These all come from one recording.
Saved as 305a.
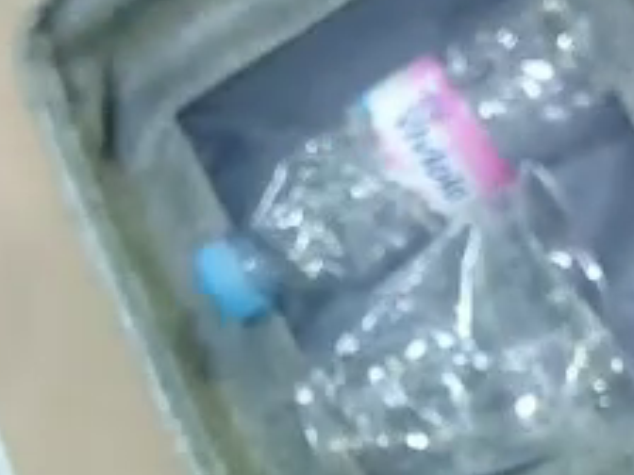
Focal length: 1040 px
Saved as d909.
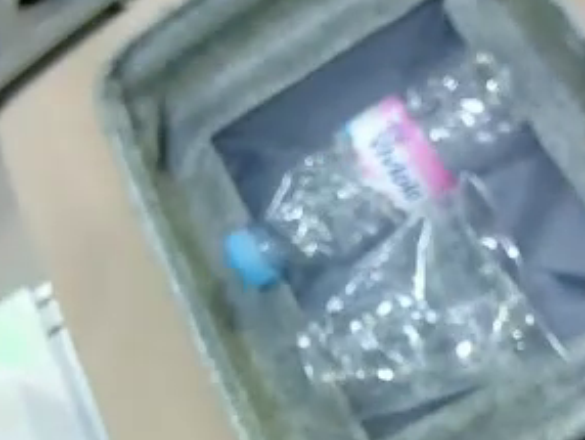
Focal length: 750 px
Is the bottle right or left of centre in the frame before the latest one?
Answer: right
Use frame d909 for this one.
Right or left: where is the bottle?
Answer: right
